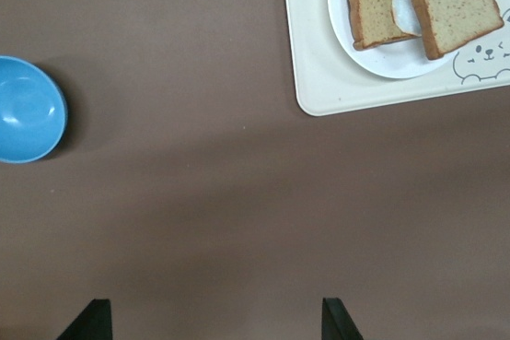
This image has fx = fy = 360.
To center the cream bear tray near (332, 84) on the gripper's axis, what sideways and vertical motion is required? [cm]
right by 14.6, up by 15.8
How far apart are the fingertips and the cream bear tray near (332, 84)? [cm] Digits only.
43.4
